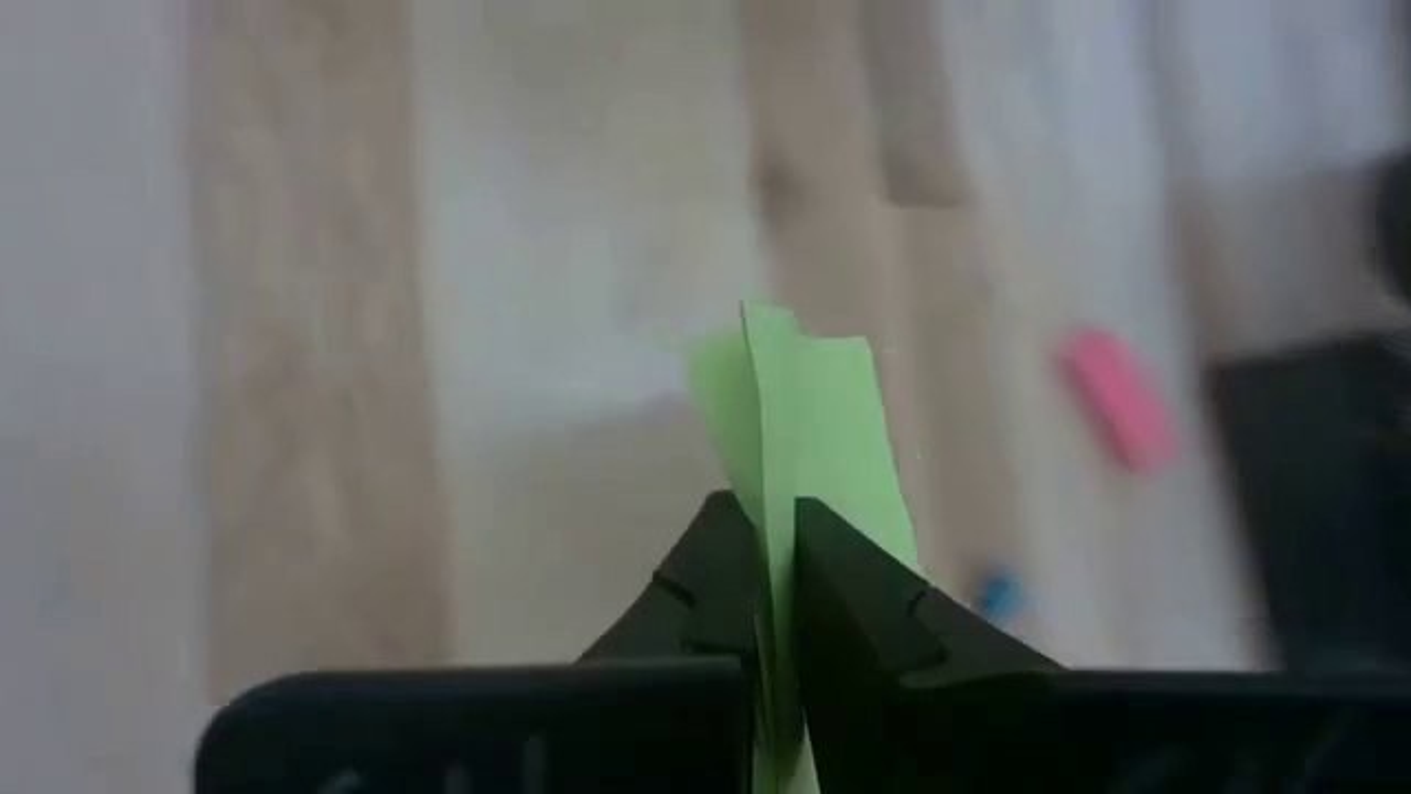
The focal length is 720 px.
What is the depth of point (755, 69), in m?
0.202
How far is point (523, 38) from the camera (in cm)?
17.6
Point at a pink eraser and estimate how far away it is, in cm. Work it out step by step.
Pixel: (1114, 389)
Endpoints: (1076, 332), (1160, 461)
Apparent size = √((1160 - 1076)² + (461 - 332)²) = 154 px
Physical size ≈ 5.4 cm
Distance = focal length · physical size / apparent size = 720 · 5.4 / 154 = 25.2 cm
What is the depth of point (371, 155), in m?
0.159
